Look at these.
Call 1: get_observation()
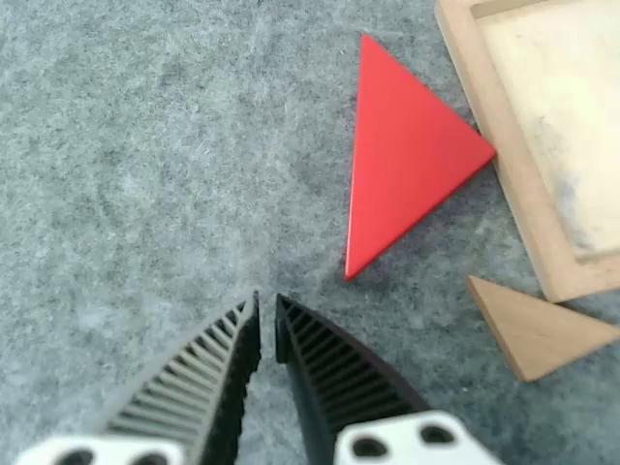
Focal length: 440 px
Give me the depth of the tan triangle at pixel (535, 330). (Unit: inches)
Around 5.2in.
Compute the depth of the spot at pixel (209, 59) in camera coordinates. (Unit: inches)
Around 7.1in.
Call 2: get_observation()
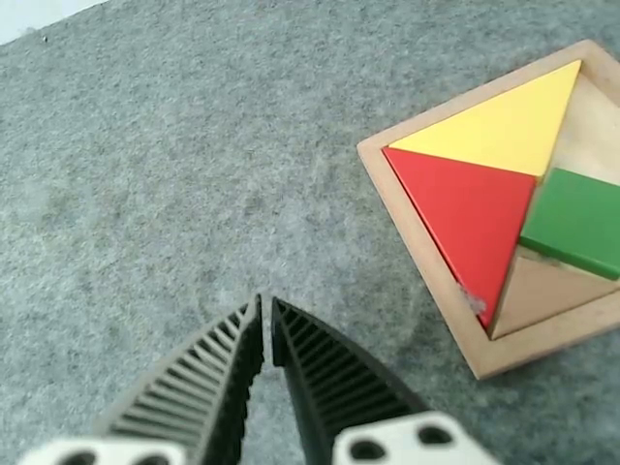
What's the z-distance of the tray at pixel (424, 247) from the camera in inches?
Around 7.1in.
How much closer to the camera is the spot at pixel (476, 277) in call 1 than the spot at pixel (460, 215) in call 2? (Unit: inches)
1.5in.
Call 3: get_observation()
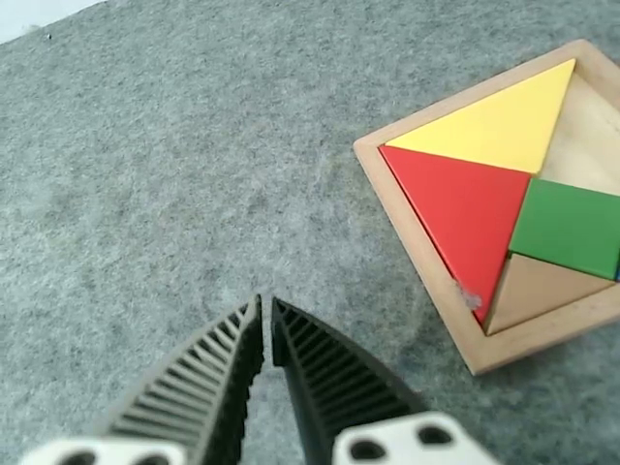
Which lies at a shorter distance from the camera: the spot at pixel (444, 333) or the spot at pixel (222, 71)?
The spot at pixel (444, 333).
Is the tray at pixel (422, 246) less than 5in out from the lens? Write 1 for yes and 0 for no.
0
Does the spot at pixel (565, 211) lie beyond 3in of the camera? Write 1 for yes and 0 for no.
1
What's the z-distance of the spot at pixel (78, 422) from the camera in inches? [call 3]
Around 7.9in.
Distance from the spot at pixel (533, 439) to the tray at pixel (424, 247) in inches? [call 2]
Around 3.0in.
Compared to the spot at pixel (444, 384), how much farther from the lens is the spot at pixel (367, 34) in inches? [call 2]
Around 4.2in.
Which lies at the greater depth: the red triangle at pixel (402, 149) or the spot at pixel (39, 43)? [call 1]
The spot at pixel (39, 43).
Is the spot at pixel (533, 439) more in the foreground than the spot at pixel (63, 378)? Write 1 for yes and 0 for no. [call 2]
1
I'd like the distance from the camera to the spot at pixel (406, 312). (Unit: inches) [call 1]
Around 5.7in.
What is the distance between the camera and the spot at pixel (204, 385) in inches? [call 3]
Around 3.6in.
